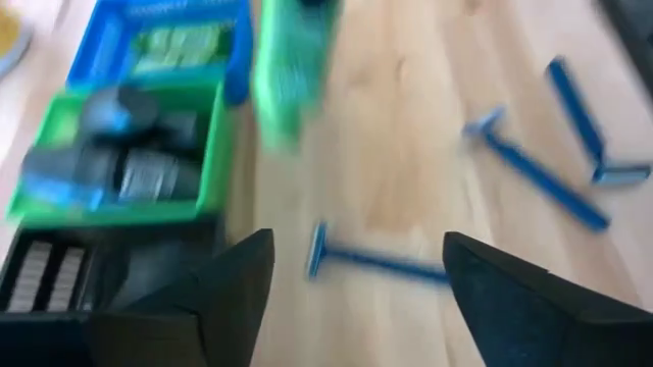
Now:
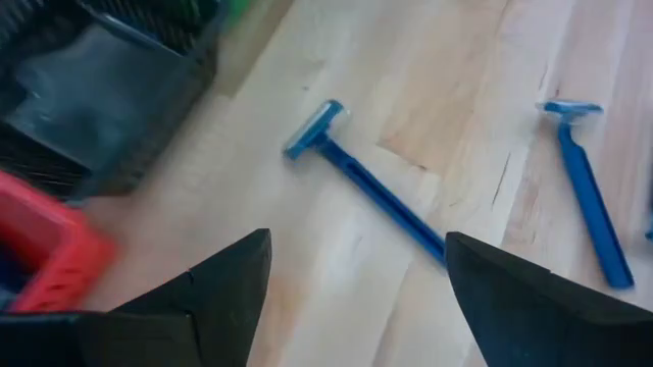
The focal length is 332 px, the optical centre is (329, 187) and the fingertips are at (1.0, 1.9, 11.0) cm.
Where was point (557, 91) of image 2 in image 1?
[469, 111]
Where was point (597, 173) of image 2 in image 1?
[535, 151]
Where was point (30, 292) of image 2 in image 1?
out of view
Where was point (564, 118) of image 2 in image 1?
[483, 132]
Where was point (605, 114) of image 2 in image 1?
[510, 107]
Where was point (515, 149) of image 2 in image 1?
[464, 171]
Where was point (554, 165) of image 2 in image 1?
[499, 165]
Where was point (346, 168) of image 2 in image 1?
[353, 260]
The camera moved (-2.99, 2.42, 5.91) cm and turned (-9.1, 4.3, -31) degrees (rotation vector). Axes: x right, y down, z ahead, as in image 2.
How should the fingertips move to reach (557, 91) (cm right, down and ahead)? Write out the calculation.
In image 1: (469, 111)
Lens distortion: small
Corrected for the turn = (469, 111) rotated by (9.1, -4.3, 31) degrees = (478, 137)
Disparity in x = 478 - 557 = -79 px
Pixels from centre = 478 - 329 = 149 px
Depth = (focal length × move right - pixels from centre × move ahead) / disparity = (332 × (-2.99) - 149 × 5.91) / (-79) = (-992.68 - 880.59) / (-79) = -1873.27 / (-79) = 23.7 cm
Right of the camera ≈ 16.5 cm
Down from the camera ≈ -7.0 cm
Offset = (right, down, depth) - fingertips = (16.5, -7.0, 23.7) - (1.0, 1.9, 11.0) = (15.5, -8.9, 12.7) cm
Would the fingertips close on that exact spot? no
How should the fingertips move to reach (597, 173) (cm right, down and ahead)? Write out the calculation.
In image 1: (535, 151)
Lens distortion: small
Corrected for the turn = (535, 151) rotated by (9.1, -4.3, 31) degrees = (507, 204)
Disparity in x = 507 - 597 = -90 px
Pixels from centre = 507 - 329 = 178 px
Depth = (focal length × move right - pixels from centre × move ahead) / disparity = (332 × (-2.99) - 178 × 5.91) / (-90) = (-992.68 - 1051.98) / (-90) = -2044.66 / (-90) = 22.7 cm
Right of the camera ≈ 18.6 cm
Down from the camera ≈ -0.9 cm
Offset = (right, down, depth) - fingertips = (18.6, -0.9, 22.7) - (1.0, 1.9, 11.0) = (17.6, -2.8, 11.7) cm
Would the fingertips close on that exact spot? no
